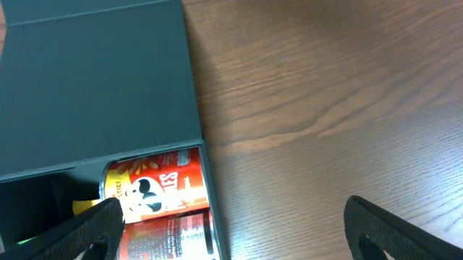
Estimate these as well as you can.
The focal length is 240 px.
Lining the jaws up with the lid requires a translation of 12.9 cm to the left and 0.3 cm up.
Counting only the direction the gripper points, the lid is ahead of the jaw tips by 14.9 cm.
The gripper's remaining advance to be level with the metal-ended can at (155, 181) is 11.1 cm.
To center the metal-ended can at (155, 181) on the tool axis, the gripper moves 7.2 cm to the left and 6.8 cm down.
